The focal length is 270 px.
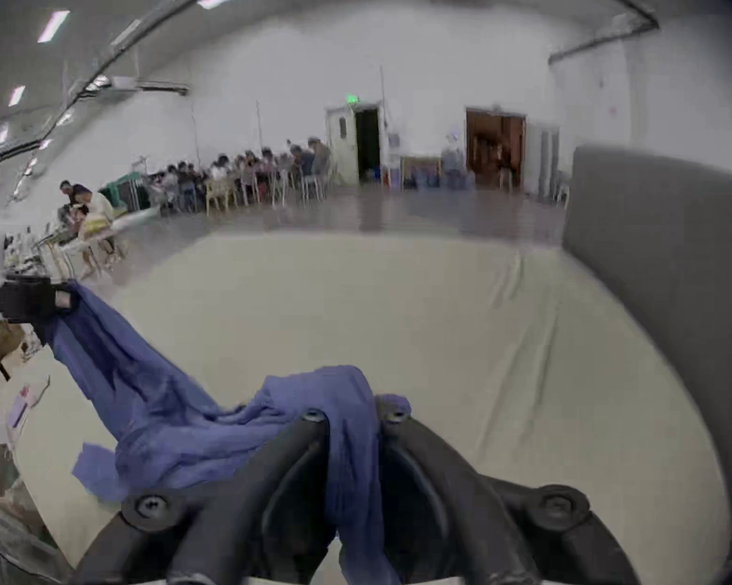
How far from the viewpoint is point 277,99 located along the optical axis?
566.0cm

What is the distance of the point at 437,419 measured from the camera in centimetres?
40.8

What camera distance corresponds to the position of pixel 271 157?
17.203 ft

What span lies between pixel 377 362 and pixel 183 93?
10024 mm

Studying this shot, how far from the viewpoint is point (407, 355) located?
21.53 inches

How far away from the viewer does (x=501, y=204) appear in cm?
459.7

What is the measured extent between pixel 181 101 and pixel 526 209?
10137 millimetres

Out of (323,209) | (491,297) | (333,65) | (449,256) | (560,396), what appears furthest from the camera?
(333,65)

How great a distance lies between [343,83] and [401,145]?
86.46 inches

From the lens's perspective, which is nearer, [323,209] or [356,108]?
[323,209]

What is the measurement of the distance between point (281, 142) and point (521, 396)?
769.5 centimetres

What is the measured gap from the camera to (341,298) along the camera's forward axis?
756mm

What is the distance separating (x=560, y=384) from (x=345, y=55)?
7605 millimetres

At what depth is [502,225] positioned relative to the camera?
11.186 feet

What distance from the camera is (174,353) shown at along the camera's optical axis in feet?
1.77

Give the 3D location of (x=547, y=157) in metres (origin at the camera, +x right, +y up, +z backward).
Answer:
(4.128, 2.978, -4.634)

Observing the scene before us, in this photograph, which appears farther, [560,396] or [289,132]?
[289,132]

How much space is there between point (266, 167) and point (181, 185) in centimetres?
227.1

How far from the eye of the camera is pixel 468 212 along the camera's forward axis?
157.37 inches

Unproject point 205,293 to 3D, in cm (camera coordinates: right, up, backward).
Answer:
(-54.2, -0.7, -79.9)

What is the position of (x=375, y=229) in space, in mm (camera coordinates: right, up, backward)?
(122, 779, -3234)

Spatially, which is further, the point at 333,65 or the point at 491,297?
the point at 333,65

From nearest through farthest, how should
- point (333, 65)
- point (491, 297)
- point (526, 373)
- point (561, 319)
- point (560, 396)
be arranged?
point (560, 396) < point (526, 373) < point (561, 319) < point (491, 297) < point (333, 65)
